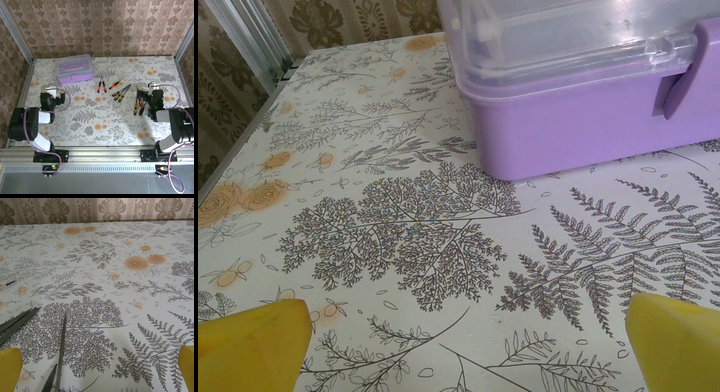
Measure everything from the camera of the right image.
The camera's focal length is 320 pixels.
<question>Would the tool's pointing direction hit within 5 centimeters of the purple latch seen at [701, 67]?</question>
<answer>no</answer>
<question>How much reach is still needed along the approach axis to get level with the purple latch seen at [701, 67]?</question>
<answer>8.8 centimeters</answer>
